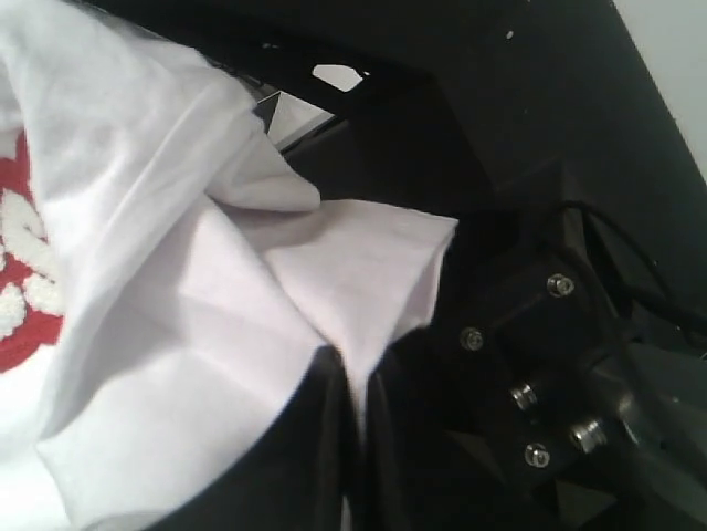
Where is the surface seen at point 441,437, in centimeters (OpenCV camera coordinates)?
(1.3, 2.9, 8.1)

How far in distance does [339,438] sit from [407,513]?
25 mm

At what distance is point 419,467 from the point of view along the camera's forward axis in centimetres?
7.2

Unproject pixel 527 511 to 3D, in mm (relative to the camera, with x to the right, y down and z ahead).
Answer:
(20, 31, 62)

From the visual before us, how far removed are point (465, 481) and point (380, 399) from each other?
25 mm

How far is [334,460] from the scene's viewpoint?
0.246 feet

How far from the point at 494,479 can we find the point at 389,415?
2.0 cm

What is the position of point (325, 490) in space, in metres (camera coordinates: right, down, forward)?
(-0.003, 0.030, 0.066)

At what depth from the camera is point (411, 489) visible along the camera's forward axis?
0.219ft

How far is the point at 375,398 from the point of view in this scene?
0.093 meters

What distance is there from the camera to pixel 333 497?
66mm

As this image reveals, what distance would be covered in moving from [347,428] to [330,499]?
0.034 meters

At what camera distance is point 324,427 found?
83mm

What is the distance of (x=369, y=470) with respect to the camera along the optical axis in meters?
0.087

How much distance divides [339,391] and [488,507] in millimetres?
37

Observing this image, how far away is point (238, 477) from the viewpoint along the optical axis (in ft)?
0.228

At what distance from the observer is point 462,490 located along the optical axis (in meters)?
0.067

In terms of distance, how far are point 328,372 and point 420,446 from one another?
0.089 ft
